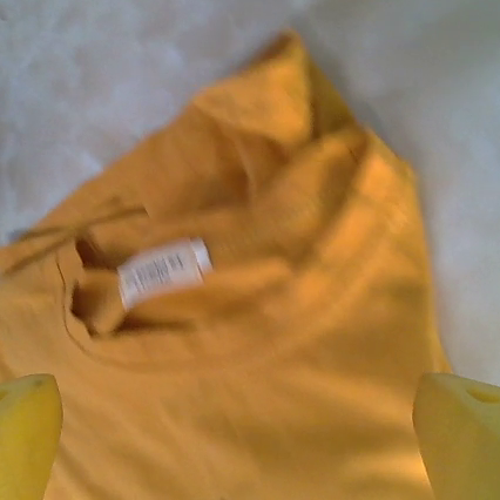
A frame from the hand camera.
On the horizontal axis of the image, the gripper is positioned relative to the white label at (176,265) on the right.
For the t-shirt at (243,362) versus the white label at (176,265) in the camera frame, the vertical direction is down.
